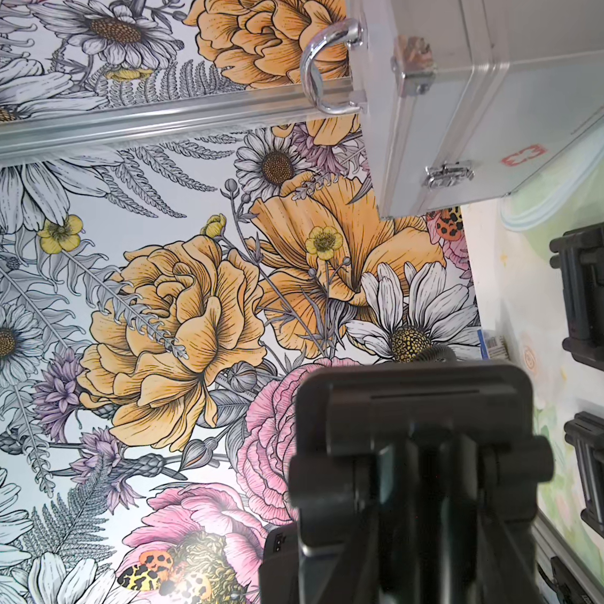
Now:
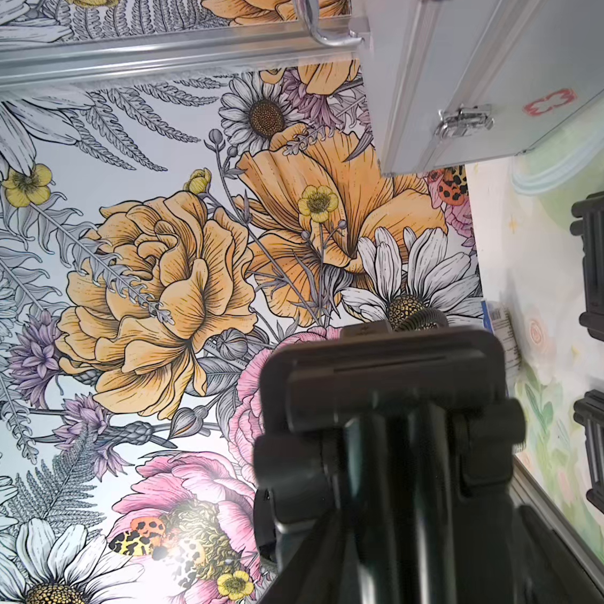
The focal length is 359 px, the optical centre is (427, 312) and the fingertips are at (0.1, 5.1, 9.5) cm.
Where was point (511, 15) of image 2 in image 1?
[477, 98]
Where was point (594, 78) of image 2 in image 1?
[558, 136]
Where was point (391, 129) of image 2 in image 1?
[385, 183]
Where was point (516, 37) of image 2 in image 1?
[483, 112]
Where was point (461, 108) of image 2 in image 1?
[445, 164]
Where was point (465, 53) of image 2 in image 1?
[442, 126]
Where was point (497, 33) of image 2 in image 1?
[467, 112]
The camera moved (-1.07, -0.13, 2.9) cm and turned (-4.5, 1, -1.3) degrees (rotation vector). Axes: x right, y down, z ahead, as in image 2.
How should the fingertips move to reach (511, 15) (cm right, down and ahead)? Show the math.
Same point in image 1: (477, 98)
Lens distortion: small
Without the rotation = (477, 98) rotated by (4.5, -1, 1.3) degrees = (478, 60)
Parallax in y = 60 − 15 = 45 px
Pixels from centre = 60 − 312 = -252 px
Depth = (focal length × move down − pixels from centre × move ahead) ÷ parallax = (359 × (-0.13) − (-252) × 2.9) ÷ 45 = (-46.67 − (-730.8)) ÷ 45 = 684.13 ÷ 45 = 15.2 cm
Right of the camera ≈ 3.6 cm
Down from the camera ≈ -11.8 cm
Offset = (right, down, depth) − fingertips = (3.6, -11.8, 15.2) − (0.1, 5.1, 9.5) = (3.5, -16.9, 5.7) cm
Would closing now pinch that exact spot? no
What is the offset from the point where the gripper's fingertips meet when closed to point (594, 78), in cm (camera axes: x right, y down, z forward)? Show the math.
Same point in image 1: (558, 136)
Lens distortion: small
Without the rotation = (558, 136) rotated by (4.5, -1, 1.3) degrees = (561, 104)
Parallax in x = 561 − 594 = -33 px
Pixels from centre = 561 − 427 = 134 px
Depth = (focal length × move right − pixels from centre × move ahead) ÷ parallax = (359 × (-1.07) − 134 × 2.9) ÷ (-33) = (-384.13 − 388.6) ÷ (-33) = -772.73 ÷ (-33) = 23.4 cm
Right of the camera ≈ 10.9 cm
Down from the camera ≈ -14.3 cm
Offset = (right, down, depth) − fingertips = (10.9, -14.3, 23.4) − (0.1, 5.1, 9.5) = (10.8, -19.4, 13.9) cm
Would closing now pinch that exact spot? no
